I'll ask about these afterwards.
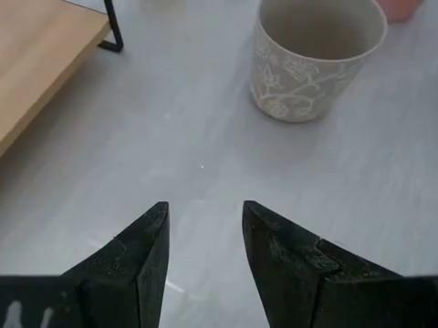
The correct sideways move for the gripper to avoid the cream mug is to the left.
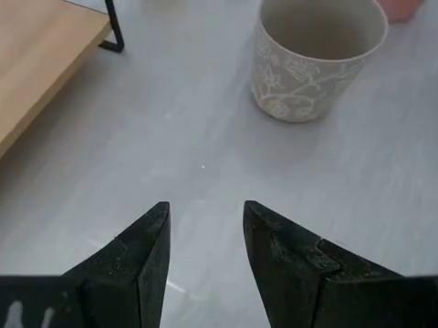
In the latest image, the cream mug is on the right.
